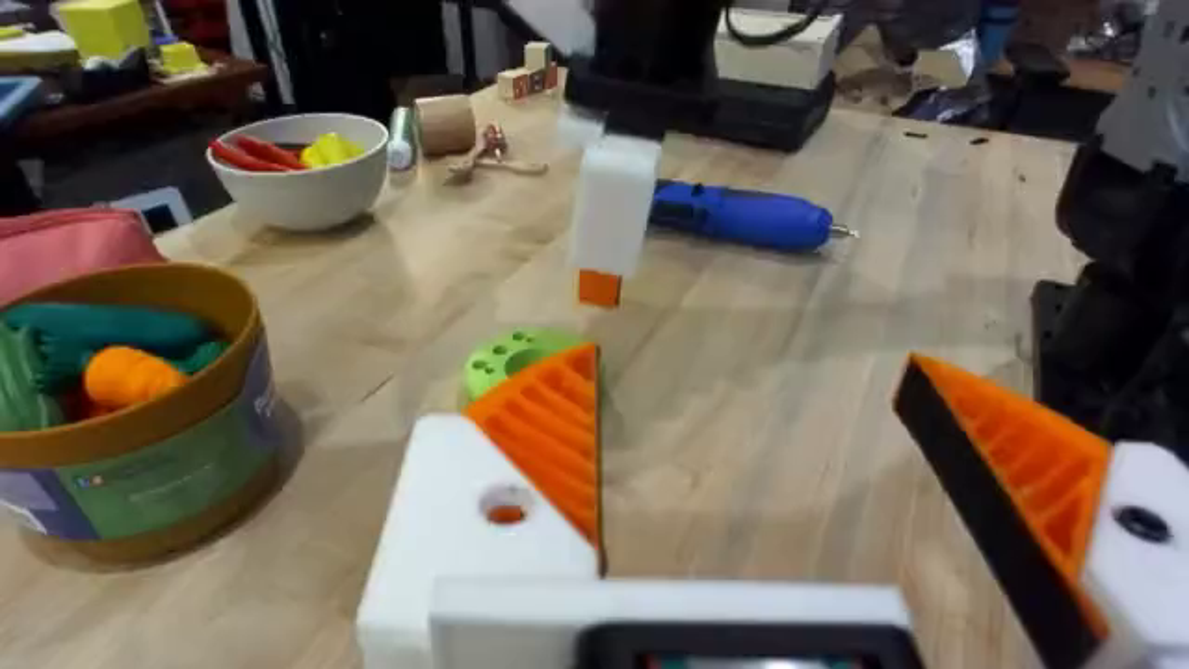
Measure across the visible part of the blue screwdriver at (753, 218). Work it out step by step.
Actual size ~ 4.7 cm
Endpoints: (750, 246), (758, 191)
Size in pixels = sqrt((758 - 750)**2 + (246 - 191)**2) = 56 px
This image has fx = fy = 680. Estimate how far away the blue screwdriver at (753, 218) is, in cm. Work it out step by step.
Distance = focal length * actual size / size in pixels = 680 * 4.7 / 56 = 57.1 cm
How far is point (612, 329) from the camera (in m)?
0.493
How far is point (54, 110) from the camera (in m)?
1.203
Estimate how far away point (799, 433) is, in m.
0.406
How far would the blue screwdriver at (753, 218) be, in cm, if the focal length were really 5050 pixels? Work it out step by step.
Distance = focal length * actual size / size in pixels = 5050 * 4.7 / 56 = 423.8 cm
